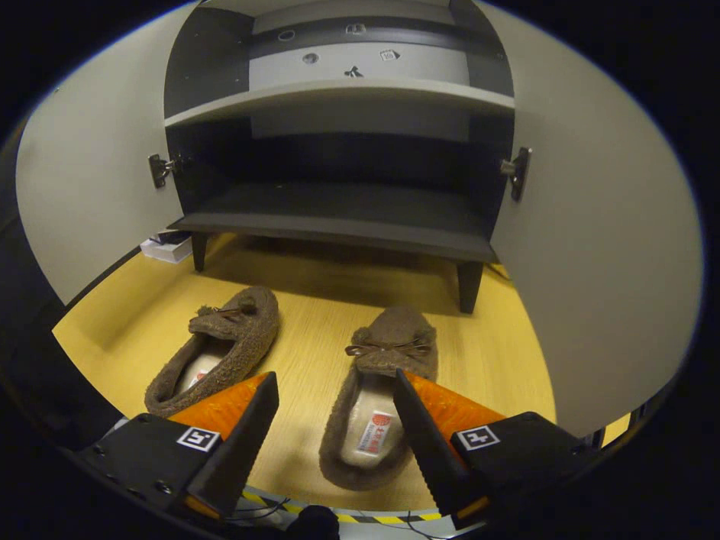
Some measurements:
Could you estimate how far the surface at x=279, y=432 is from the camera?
approximately 16.7 cm
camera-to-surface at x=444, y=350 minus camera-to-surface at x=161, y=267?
approximately -11.1 cm
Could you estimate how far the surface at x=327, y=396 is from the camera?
approximately 20.9 cm
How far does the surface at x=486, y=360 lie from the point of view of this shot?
approximately 24.8 cm
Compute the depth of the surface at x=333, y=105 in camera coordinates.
approximately 39.9 cm
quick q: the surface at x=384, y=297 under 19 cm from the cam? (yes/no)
no
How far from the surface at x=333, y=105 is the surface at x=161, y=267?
approximately 52.2 cm
